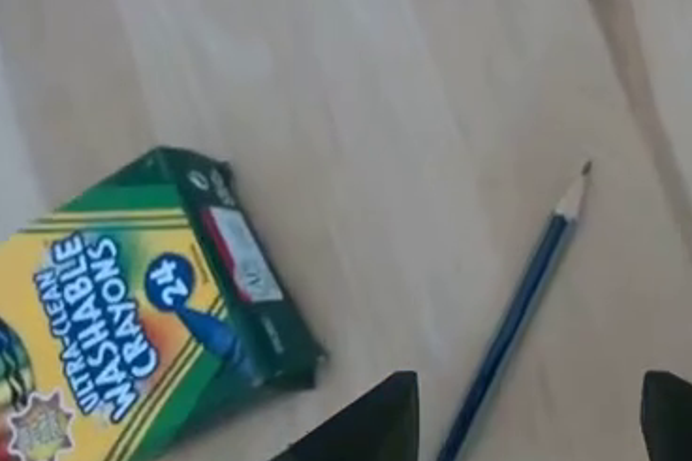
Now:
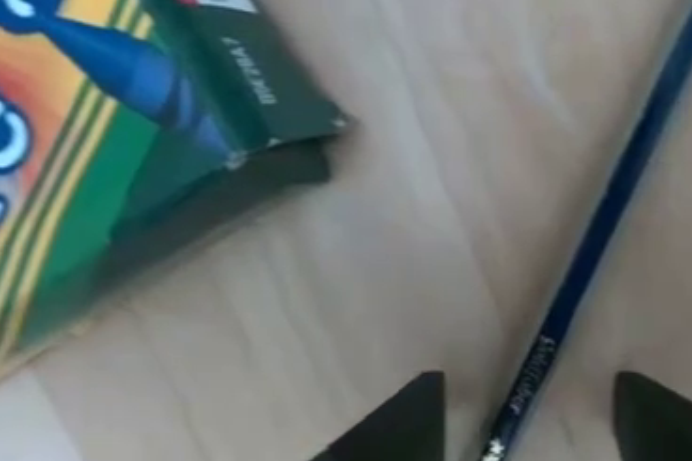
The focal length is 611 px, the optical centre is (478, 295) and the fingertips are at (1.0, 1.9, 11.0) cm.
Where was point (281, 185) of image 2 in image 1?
[285, 390]
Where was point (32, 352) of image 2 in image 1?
out of view
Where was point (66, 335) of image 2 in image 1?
out of view
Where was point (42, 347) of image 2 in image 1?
out of view
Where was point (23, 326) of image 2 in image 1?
out of view
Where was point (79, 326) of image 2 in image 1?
out of view
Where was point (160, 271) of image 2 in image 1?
[209, 436]
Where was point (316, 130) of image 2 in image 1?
[305, 365]
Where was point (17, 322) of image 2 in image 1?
[126, 460]
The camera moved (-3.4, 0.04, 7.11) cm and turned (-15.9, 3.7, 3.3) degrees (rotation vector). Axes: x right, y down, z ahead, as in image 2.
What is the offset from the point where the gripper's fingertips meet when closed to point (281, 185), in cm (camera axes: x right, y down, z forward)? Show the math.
In image 1: (285, 390)
Lens distortion: small
Corrected for the turn = (285, 390) rotated by (15.9, -3.7, -3.3) degrees = (243, 232)
Disparity in y = 232 − 185 = 47 px
Pixels from centre = 232 − 295 = -63 px
Depth = (focal length × move down − pixels from centre × move ahead) ÷ disparity = (611 × 0.04 − (-63) × 7.11) ÷ 47 = (24.44 − (-447.93)) ÷ 47 = 472.37 ÷ 47 = 10.1 cm
Right of the camera = (x − centre x) × depth ÷ focal length = (281 − 478) × 10.1 ÷ 611 = -3.3 cm
Down from the camera = (y − centre y) × depth ÷ focal length = (185 − 295) × 10.1 ÷ 611 = -1.8 cm
From the fingertips = (right, down, depth) − fingertips = (-3.3, -1.8, 10.1) − (1.0, 1.9, 11.0) = (-4.3, -3.7, -0.9) cm
Between the fingers? no
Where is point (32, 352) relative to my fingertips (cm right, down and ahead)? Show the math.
In image 1: out of view, so can't triangulate
Depth by eye ≈ 10.7 cm
Right of the camera = (x − centre x) × depth ÷ focal length = (32 − 478) × 10.7 ÷ 611 = -7.8 cm
Down from the camera = (y − centre y) × depth ÷ focal length = (352 − 295) × 10.7 ÷ 611 = 1.0 cm
From the fingertips = (right, down, depth) − fingertips = (-7.8, 1.0, 10.7) − (1.0, 1.9, 11.0) = (-8.8, -0.9, -0.3) cm
Between the fingers? no
